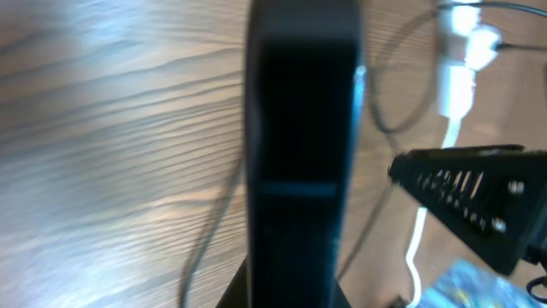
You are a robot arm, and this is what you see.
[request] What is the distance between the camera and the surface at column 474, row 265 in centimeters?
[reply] 96.0
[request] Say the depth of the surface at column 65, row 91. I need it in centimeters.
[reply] 19.1
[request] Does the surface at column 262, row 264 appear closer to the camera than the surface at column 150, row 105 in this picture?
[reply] Yes.
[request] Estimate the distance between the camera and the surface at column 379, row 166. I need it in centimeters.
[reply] 47.2
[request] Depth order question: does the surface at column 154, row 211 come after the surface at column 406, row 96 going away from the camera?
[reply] No.
